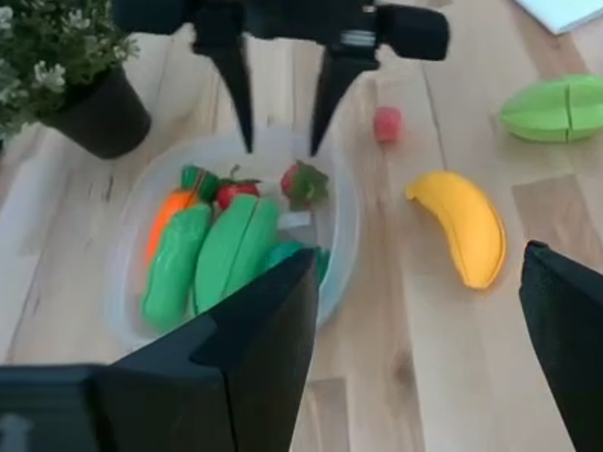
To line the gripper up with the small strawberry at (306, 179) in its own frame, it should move 5.7 centimetres to the left and 6.6 centimetres down.
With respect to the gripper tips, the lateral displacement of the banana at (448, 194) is 4.2 centimetres to the right.
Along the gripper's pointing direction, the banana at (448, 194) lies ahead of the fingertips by 21.5 centimetres.
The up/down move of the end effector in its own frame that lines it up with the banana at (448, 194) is 6.7 centimetres down.
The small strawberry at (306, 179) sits 36.1 centimetres from the camera.
